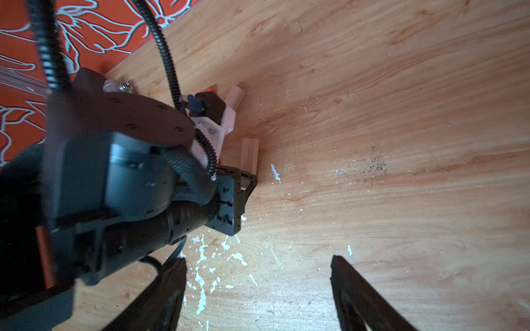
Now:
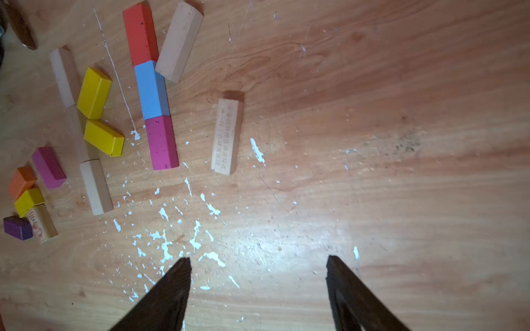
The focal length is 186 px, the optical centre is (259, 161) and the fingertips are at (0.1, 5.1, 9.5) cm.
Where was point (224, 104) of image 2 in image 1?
[246, 141]
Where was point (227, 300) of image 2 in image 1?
[246, 298]
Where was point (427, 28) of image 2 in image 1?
[379, 95]
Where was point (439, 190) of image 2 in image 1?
[405, 197]
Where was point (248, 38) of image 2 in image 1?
[271, 103]
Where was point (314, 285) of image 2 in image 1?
[318, 281]
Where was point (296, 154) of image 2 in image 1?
[301, 174]
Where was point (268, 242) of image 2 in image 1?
[281, 242]
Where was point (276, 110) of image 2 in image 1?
[288, 145]
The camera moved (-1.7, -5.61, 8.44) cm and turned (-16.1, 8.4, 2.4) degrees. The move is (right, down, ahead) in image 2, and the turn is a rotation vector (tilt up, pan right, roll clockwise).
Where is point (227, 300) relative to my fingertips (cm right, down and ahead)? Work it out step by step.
Match in image 1: (246, 298)
Lens distortion: small
Without the rotation = (246, 298) rotated by (16.1, -8.4, -2.4) degrees = (226, 232)
Shift in y = 232 - 300 = -68 px
Pixels from centre = 232 - 161 = 71 px
Depth = (focal length * move down - pixels from centre * move ahead) / shift = (186 * (-5.61) - 71 * 8.44) / (-68) = (-1043.46 - 599.24) / (-68) = -1642.7 / (-68) = 24.2 cm
Right of the camera ~ -4.1 cm
Down from the camera ~ 17.0 cm
Offset = (right, down, depth) - fingertips = (-4.1, 17.0, 24.2) - (0.1, 5.1, 9.5) = (-4.2, 11.9, 14.7) cm
Between the fingers? no
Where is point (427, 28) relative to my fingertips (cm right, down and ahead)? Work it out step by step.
Match in image 1: (379, 95)
Lens distortion: small
Without the rotation = (379, 95) rotated by (16.1, -8.4, -2.4) degrees = (354, 32)
Shift in x = 354 - 427 = -73 px
Pixels from centre = 354 - 259 = 95 px
Depth = (focal length * move right - pixels from centre * move ahead) / shift = (186 * (-1.7) - 95 * 8.44) / (-73) = (-316.2 - 801.8) / (-73) = -1118 / (-73) = 15.3 cm
Right of the camera ~ 13.9 cm
Down from the camera ~ -10.3 cm
Offset = (right, down, depth) - fingertips = (13.9, -10.3, 15.3) - (0.1, 5.1, 9.5) = (13.8, -15.4, 5.8) cm
Between the fingers? no
